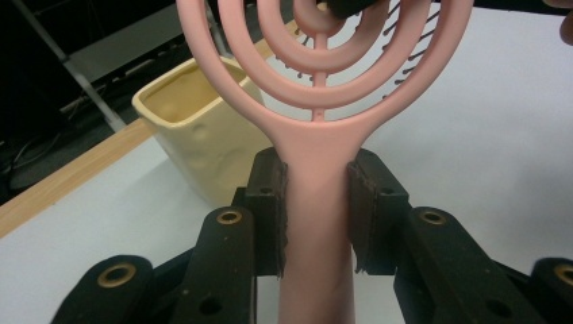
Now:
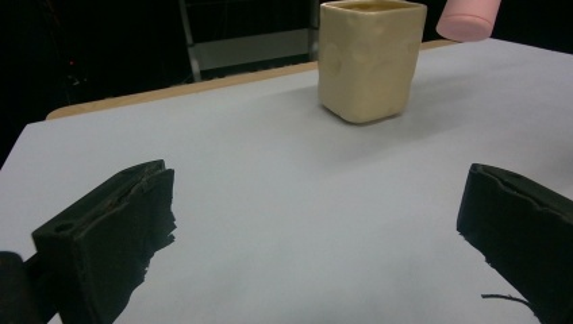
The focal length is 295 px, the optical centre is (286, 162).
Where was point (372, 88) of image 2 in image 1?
[229, 179]
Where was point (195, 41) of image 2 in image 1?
[68, 52]
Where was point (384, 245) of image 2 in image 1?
out of view
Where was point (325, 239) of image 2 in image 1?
out of view
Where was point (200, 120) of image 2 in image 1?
[61, 260]
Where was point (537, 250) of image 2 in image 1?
on the gripper
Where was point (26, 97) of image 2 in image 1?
out of view
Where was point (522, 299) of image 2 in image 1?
out of view
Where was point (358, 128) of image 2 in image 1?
hidden
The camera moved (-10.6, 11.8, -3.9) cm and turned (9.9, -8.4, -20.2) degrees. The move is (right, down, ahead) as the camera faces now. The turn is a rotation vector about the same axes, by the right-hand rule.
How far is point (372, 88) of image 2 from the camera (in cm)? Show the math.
In image 1: (229, 179)
Lens distortion: small
With the camera's turn undone = (229, 179) rotated by (-9.9, 8.4, 20.2) degrees = (260, 216)
Parallax in y = 216 - 88 = 128 px
Pixels from centre = 216 - 162 = 54 px
Depth = (focal length · move down - pixels from centre · move ahead) / parallax = (295 · 11.8 - 54 · (-3.9)) / 128 = (3481 - (-210.6)) / 128 = 3691.6 / 128 = 28.8 cm
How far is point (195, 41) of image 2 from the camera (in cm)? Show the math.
In image 1: (68, 52)
Lens distortion: small
With the camera's turn undone = (68, 52) rotated by (-9.9, 8.4, 20.2) degrees = (173, 61)
Parallax in x = 173 - 195 = -22 px
Pixels from centre = 173 - 286 = -113 px
Depth = (focal length · move right - pixels from centre · move ahead) / parallax = (295 · (-10.6) - (-113) · (-3.9)) / (-22) = (-3127 - 440.7) / (-22) = -3567.7 / (-22) = 162.2 cm
